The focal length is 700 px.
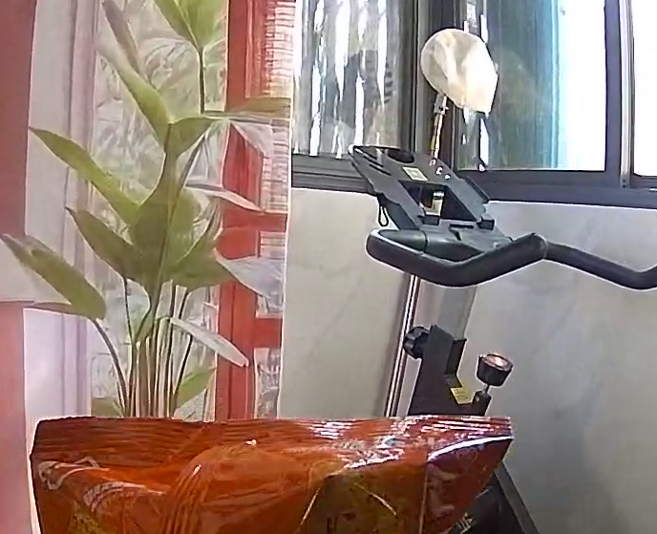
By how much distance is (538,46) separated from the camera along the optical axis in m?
1.553

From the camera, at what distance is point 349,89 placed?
5.589 feet

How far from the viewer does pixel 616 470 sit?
1.155 meters

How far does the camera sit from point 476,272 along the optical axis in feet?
2.668

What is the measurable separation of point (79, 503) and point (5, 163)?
30.94 inches

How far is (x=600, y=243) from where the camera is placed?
1.211 meters

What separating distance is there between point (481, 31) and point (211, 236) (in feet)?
3.376

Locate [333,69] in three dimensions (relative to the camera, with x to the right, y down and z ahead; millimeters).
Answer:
(18, -479, 1682)

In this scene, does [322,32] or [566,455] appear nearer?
[566,455]

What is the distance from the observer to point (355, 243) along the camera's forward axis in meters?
1.506

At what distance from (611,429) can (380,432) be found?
117.5cm

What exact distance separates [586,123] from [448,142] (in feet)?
1.135

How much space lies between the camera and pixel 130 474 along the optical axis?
0.122 metres

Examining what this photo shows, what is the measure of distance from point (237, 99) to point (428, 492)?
36.12 inches

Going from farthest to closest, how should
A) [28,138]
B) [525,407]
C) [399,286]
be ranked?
[399,286], [525,407], [28,138]

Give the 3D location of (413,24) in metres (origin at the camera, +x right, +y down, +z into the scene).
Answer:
(0.219, -0.612, 1.713)

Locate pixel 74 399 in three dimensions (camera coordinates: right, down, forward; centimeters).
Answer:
(-33.0, 16.7, 87.5)

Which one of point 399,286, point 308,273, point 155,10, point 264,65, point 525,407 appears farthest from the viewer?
point 399,286

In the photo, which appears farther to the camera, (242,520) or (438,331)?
(438,331)

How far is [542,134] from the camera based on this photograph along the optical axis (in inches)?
60.73

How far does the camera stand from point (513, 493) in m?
1.012

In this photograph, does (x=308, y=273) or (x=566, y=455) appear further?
(x=308, y=273)

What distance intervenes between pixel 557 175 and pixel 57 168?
1015 millimetres
